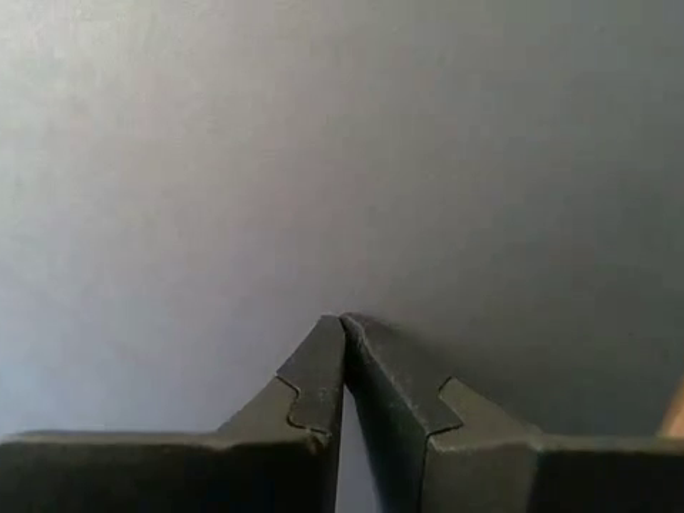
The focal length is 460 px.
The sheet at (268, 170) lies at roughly 11.2 centimetres from the camera.
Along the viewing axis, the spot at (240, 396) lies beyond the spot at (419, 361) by 3.3 centimetres.
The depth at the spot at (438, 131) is 9.4 centimetres.
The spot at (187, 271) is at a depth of 12.3 centimetres.
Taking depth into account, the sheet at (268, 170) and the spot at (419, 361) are 5.8 centimetres apart.
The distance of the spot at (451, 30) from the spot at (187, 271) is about 8.6 centimetres.
